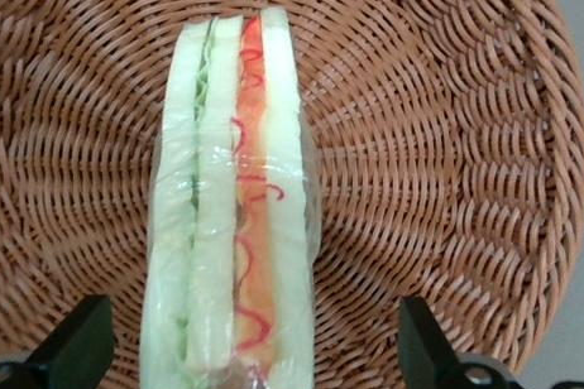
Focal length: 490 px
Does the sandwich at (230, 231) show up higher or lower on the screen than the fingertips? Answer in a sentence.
In the picture, the sandwich at (230, 231) appears higher than the fingertips.

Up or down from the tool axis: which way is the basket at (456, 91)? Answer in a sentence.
In gripper coordinates, pointing straight at the basket at (456, 91) requires the gripper to move up.

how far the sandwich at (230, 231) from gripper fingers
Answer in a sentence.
Distance from the claw tips to the sandwich at (230, 231) is estimated at 0.034 m.

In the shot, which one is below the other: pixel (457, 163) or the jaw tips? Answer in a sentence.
In the shot, the jaw tips are below pixel (457, 163).

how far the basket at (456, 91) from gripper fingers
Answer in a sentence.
Distance from the claw tips to the basket at (456, 91) is estimated at 0.136 m.

